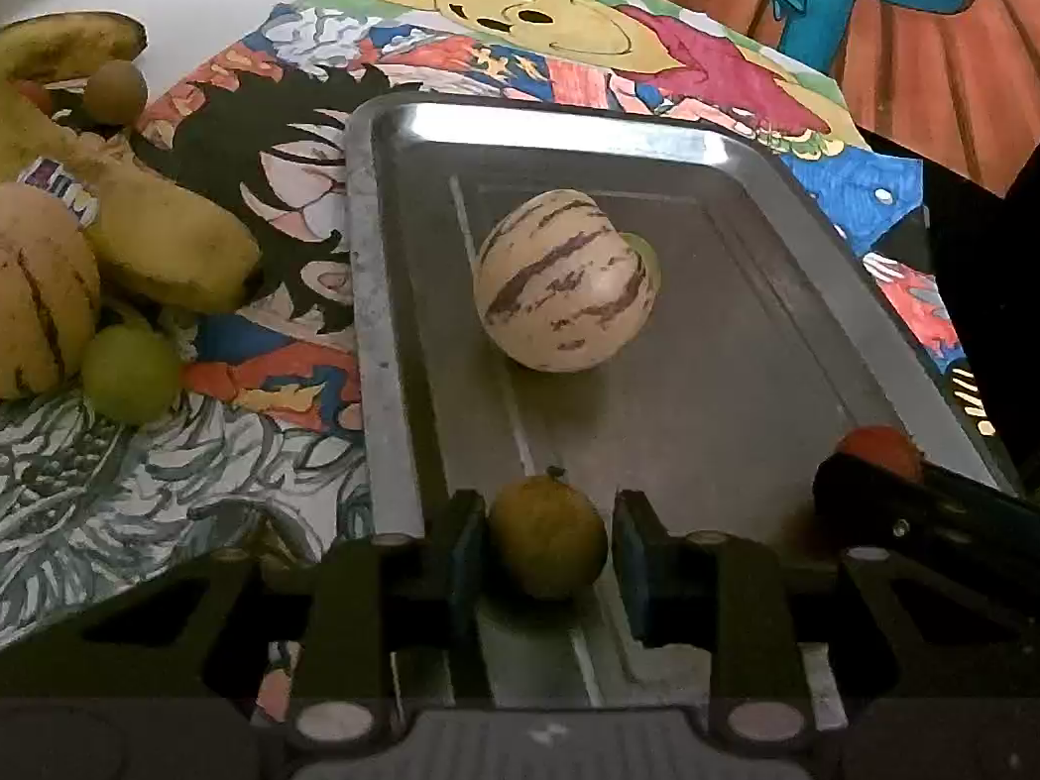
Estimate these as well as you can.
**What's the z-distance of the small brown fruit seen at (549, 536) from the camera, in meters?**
0.153 meters.

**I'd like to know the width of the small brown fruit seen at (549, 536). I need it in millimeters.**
24 millimeters.

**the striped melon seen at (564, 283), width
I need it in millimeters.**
49 millimeters.

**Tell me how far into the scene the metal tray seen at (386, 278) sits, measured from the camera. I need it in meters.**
0.213 meters.

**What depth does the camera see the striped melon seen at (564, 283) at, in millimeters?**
192 millimeters.

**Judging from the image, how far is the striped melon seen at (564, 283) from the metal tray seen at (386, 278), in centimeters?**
5.7 centimeters.

